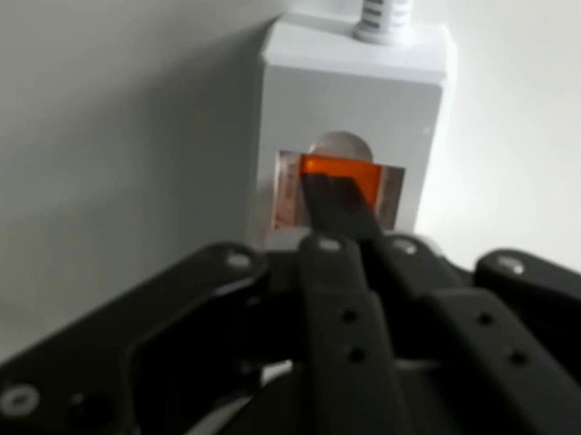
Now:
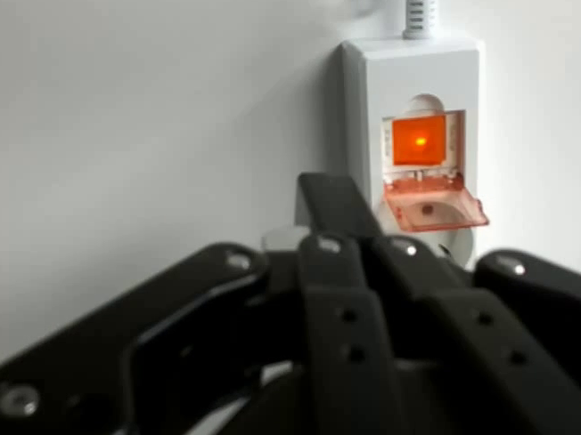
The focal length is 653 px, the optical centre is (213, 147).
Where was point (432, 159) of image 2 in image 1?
hidden
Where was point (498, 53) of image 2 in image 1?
[504, 79]
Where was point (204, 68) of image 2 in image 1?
[86, 23]
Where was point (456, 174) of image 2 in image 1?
hidden
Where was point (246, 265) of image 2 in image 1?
on the gripper
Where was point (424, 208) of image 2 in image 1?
hidden
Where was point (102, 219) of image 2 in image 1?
out of view
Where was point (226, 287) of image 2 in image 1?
on the gripper
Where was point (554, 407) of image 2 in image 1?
on the gripper
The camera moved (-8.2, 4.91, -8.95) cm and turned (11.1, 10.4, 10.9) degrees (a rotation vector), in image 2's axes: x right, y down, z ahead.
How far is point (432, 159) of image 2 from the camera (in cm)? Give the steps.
In image 1: hidden, so can't triangulate
Depth by eye: about 28.3 cm
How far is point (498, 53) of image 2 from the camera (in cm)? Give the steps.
In image 1: (504, 79)
Lens distortion: small
Without the rotation = (504, 79) rotated by (-11.1, -10.4, -10.9) degrees = (365, 166)
Disparity in x = 365 - 498 = -133 px
Pixels from centre = 365 - 213 = 152 px
Depth = (focal length * move right - pixels from centre * move ahead) / disparity = (653 * (-8.2) - 152 * (-8.95)) / (-133) = (-5354.6 - (-1360.4)) / (-133) = -3994.2 / (-133) = 30.0 cm
